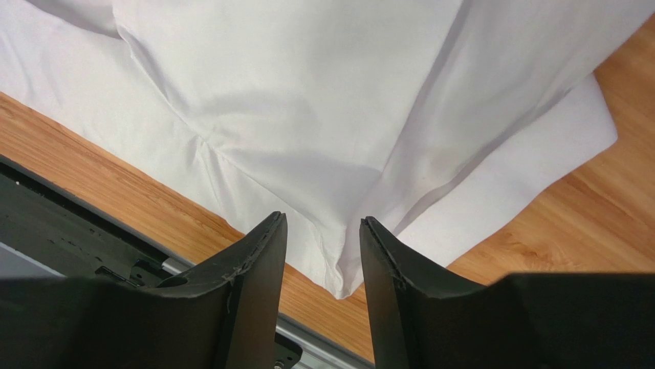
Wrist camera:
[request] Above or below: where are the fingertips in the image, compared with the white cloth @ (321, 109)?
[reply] Below.
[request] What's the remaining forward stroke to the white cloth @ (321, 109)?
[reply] 8.4 centimeters.
